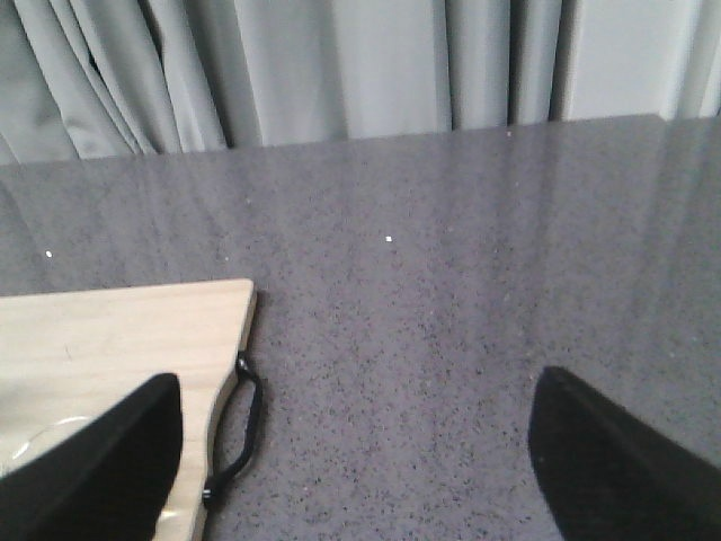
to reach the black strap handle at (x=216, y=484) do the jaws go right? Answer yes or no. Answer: No
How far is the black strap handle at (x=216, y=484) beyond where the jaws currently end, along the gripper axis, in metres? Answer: Approx. 0.150 m
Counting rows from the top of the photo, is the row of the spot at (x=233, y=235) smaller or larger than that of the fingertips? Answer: Smaller
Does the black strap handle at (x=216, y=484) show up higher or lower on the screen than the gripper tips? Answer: Lower
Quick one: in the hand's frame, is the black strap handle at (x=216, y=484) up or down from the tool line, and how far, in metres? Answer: 0.156 m down
